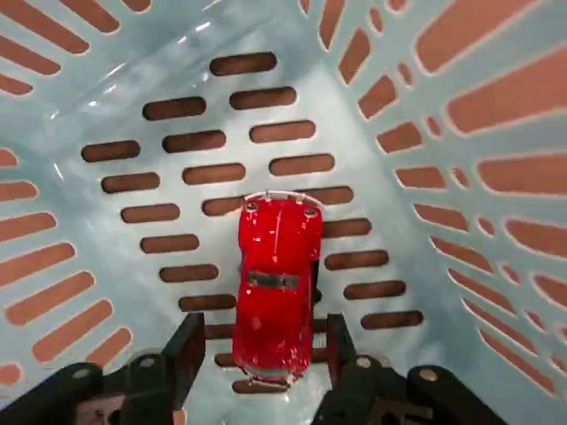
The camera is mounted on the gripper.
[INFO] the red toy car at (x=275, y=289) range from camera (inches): 6.6
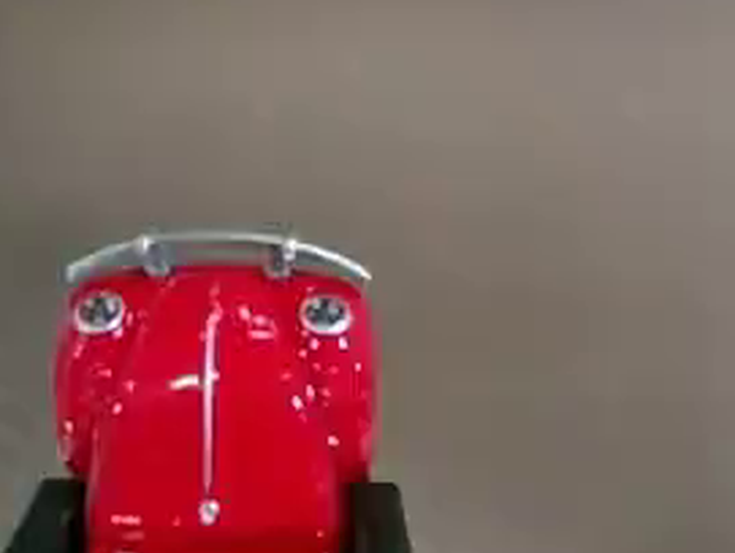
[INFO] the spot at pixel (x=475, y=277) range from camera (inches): 17.5
